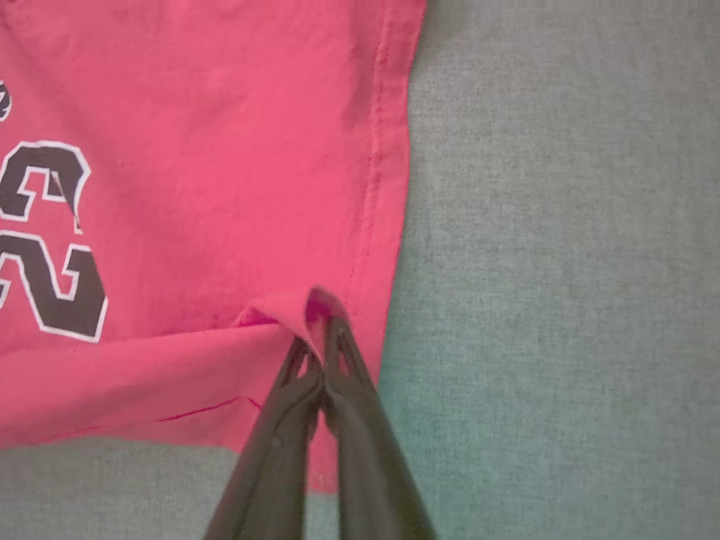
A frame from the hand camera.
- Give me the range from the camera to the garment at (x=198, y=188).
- Approximately 165 mm.
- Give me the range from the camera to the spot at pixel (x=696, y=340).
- Approximately 157 mm.
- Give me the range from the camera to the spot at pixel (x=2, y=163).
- Approximately 174 mm.
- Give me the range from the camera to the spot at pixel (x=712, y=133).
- Approximately 177 mm.
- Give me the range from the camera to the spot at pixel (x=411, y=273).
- Approximately 162 mm.
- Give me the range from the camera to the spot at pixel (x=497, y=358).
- Approximately 156 mm.
